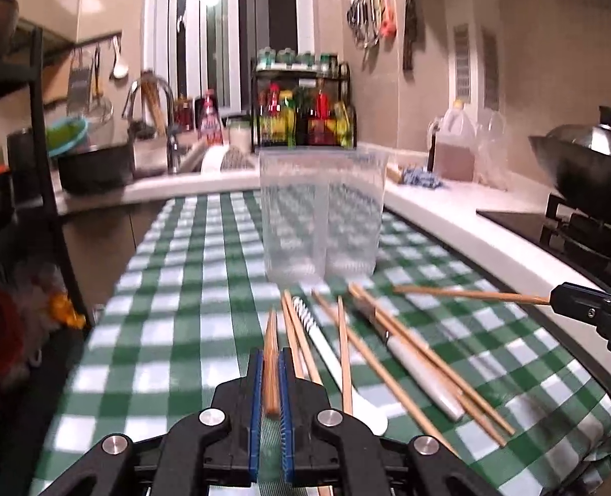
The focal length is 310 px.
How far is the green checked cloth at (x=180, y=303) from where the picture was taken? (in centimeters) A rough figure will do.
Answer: 32
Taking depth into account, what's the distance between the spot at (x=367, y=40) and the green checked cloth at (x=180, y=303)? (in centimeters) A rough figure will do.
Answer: 116
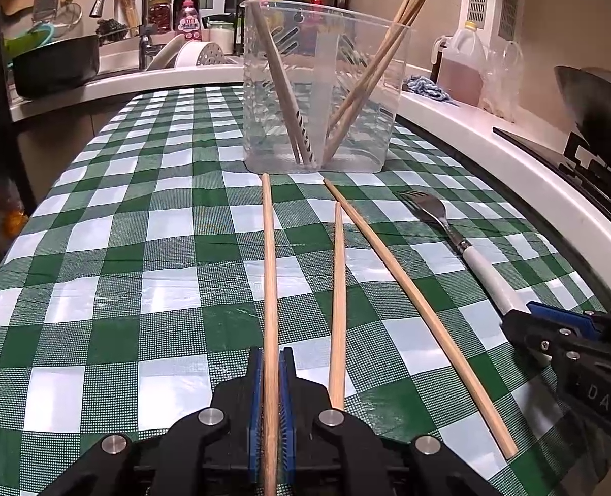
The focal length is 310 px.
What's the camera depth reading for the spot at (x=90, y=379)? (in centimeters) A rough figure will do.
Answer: 10
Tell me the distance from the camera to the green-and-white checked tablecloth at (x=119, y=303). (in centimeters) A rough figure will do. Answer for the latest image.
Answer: 14
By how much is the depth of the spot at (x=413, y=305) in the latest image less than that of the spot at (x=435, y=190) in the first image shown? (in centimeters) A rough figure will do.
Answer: 51
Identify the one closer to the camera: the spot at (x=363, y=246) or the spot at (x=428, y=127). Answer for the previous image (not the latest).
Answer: spot at (x=363, y=246)
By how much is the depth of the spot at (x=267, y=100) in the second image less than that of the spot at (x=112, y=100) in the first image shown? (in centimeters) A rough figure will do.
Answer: 80
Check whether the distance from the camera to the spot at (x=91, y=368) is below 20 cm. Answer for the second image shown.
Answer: yep
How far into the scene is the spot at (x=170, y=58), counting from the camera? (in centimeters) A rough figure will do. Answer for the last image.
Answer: 72
